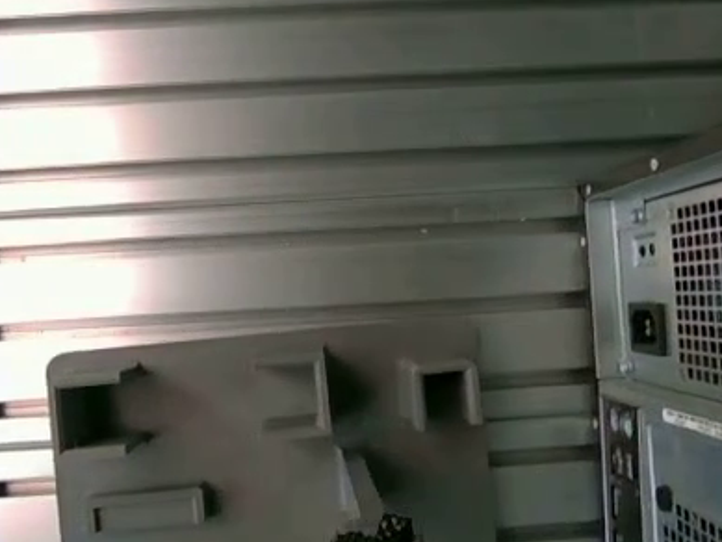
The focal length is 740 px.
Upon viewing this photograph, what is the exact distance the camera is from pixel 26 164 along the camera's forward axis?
0.370 metres

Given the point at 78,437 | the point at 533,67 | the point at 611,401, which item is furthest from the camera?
the point at 533,67

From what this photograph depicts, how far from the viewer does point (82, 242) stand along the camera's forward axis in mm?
372

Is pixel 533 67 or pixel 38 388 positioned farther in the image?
pixel 533 67

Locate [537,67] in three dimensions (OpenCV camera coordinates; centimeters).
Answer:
(9.2, -10.7, 39.1)

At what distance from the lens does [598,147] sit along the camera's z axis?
39.2 centimetres

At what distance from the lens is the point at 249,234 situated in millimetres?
377

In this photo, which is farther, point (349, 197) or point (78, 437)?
point (349, 197)

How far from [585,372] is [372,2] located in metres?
0.223

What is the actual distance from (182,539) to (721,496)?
243 millimetres

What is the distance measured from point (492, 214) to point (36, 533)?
28.6 centimetres

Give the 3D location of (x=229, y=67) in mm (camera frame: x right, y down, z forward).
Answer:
(-69, -106, 380)

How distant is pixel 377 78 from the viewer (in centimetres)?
38.5

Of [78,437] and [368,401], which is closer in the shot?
[78,437]

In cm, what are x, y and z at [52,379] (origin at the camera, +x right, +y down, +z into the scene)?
(-13.9, 4.9, 32.5)

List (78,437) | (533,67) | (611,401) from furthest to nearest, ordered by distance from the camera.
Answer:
(533,67) → (611,401) → (78,437)

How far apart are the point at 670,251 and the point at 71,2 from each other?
0.318 metres

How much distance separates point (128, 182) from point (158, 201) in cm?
1.8

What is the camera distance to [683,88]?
1.298 feet

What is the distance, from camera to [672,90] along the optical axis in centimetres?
39.5

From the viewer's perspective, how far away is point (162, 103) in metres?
0.377

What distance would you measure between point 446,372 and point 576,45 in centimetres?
18.5

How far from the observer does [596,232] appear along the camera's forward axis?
14.97 inches
